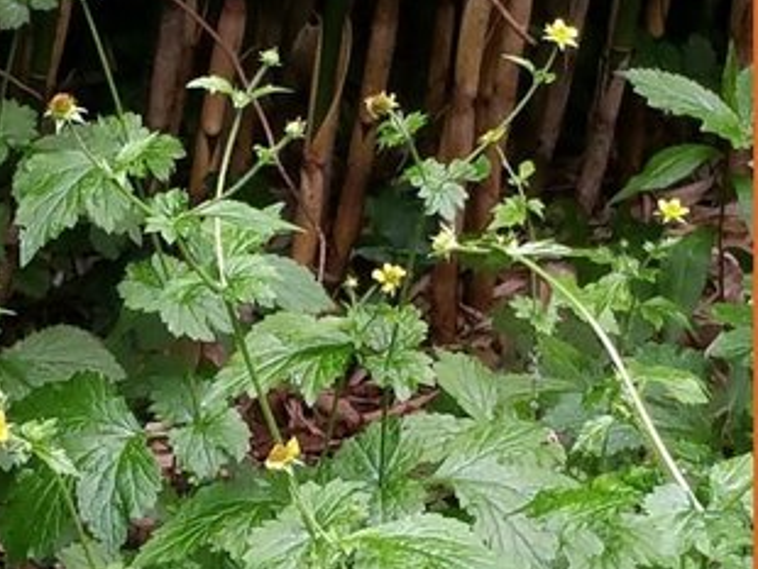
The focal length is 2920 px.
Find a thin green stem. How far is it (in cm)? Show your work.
Position in the image: (619, 374)
Edges: (519, 252), (702, 509)
Span in pixels = √((702 - 519)² + (509 - 252)²) = 315 px
Real span ≈ 15.9 cm
Depth = focal length × real span / span in pixels = 2920 × 15.9 / 315 = 147.4 cm
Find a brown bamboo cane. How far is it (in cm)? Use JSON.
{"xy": [463, 133], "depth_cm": 248.8}
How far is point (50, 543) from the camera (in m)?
1.917
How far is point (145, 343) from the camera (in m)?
2.249
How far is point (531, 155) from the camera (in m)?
2.665
